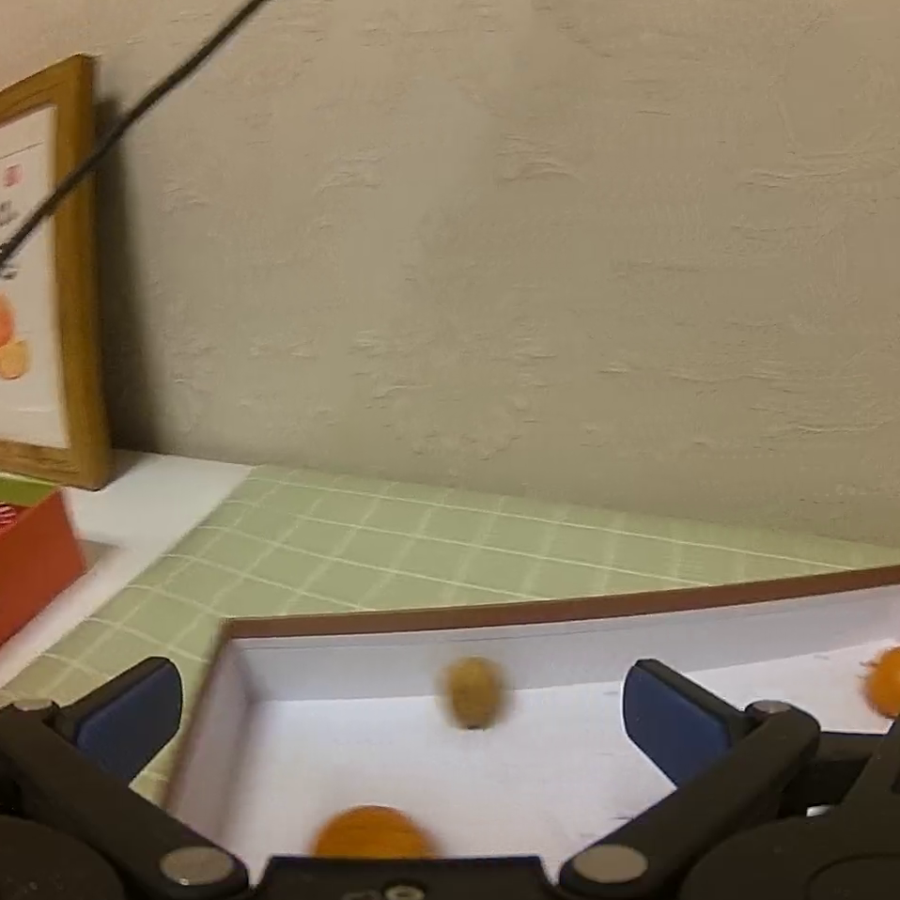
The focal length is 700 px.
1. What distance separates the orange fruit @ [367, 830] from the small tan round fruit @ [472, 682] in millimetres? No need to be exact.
90
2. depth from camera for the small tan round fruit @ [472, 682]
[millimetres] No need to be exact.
278
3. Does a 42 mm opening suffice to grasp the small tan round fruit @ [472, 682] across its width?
Yep
